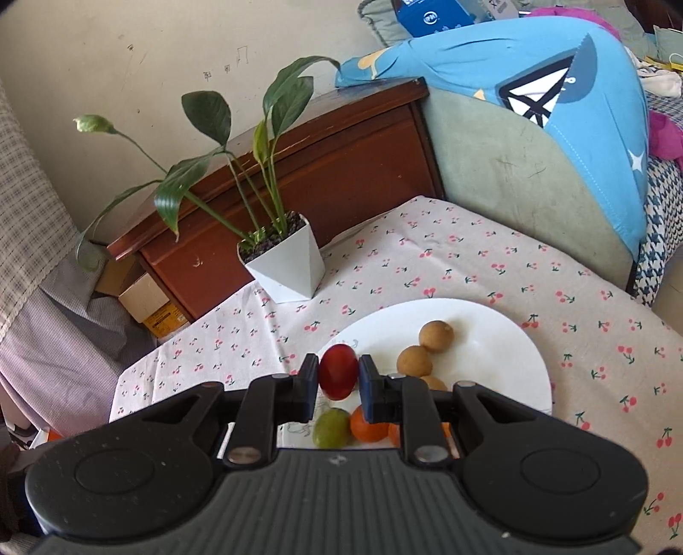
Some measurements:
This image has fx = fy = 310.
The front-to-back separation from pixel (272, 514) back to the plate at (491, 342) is 19 centimeters.
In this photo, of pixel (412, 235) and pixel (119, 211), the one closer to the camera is pixel (412, 235).
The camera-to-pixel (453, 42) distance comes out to 27 centimeters.
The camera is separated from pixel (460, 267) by 32 centimeters.
